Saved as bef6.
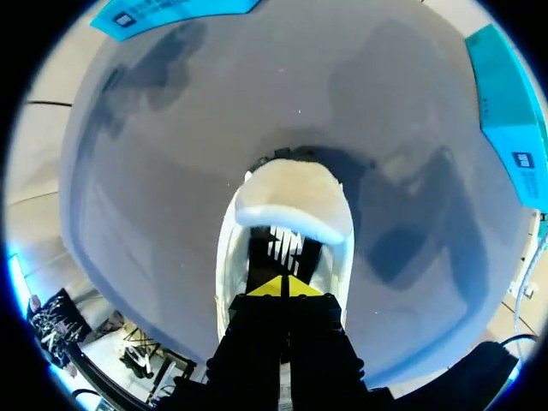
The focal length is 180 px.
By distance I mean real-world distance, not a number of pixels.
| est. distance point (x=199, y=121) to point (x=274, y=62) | 10.7 cm |
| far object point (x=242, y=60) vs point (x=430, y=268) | point (x=430, y=268) |
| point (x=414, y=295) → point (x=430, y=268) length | 4.8 cm |
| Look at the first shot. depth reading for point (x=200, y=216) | 18.5 cm |
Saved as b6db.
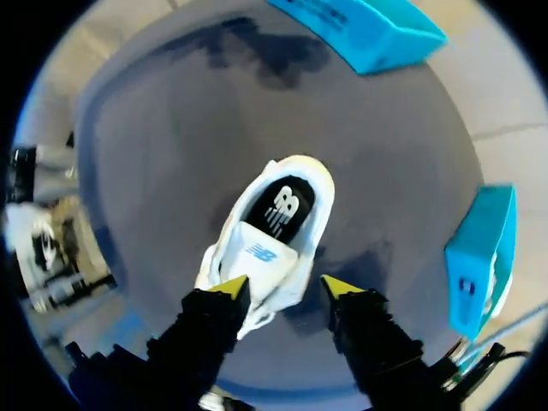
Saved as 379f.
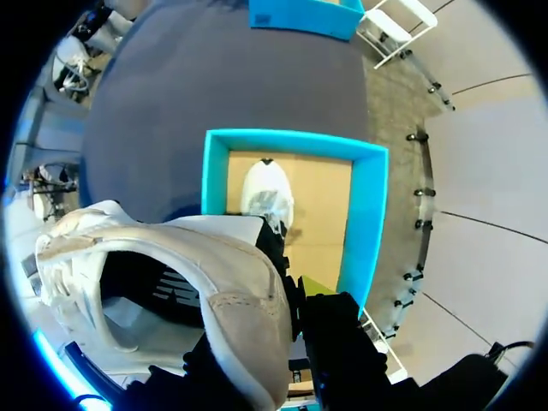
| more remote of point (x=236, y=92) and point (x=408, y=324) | point (x=408, y=324) |
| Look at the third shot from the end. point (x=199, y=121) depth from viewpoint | 16.5 cm |
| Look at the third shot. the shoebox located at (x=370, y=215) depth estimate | 32.1 cm |
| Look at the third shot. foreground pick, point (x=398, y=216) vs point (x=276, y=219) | point (x=276, y=219) |
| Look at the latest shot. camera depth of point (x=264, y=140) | 28.3 cm |
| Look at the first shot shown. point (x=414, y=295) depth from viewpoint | 19.5 cm |
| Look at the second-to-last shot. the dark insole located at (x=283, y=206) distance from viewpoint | 21.2 cm |
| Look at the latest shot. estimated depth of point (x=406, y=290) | 147.4 cm |
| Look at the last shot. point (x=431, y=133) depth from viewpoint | 108.4 cm |
